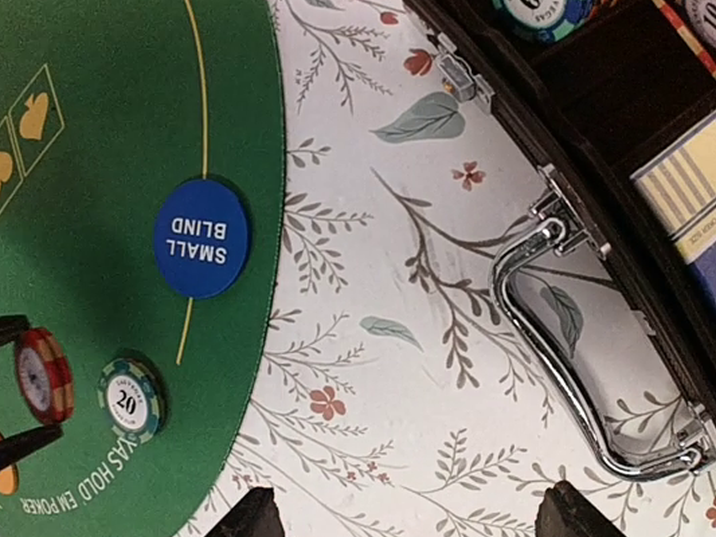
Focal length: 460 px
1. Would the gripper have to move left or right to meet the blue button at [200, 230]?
Left, I think.
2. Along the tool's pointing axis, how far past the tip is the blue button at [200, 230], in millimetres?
The blue button at [200, 230]: 101 millimetres.
